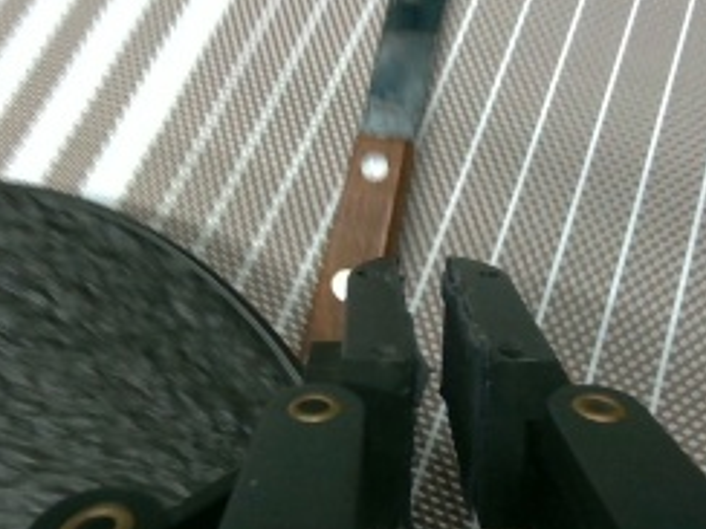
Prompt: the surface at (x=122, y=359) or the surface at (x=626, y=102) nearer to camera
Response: the surface at (x=122, y=359)

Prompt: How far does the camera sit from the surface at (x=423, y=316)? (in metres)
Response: approx. 0.129 metres

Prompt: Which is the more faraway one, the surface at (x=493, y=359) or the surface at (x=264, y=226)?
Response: the surface at (x=264, y=226)

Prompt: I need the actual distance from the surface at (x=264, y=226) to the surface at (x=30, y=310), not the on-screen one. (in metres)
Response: approx. 0.051 metres

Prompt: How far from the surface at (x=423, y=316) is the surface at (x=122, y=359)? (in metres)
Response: approx. 0.059 metres

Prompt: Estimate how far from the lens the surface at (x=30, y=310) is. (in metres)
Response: approx. 0.126 metres

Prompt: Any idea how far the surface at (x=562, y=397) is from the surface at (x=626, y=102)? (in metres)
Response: approx. 0.100 metres

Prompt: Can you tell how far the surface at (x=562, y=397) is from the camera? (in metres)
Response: approx. 0.071 metres

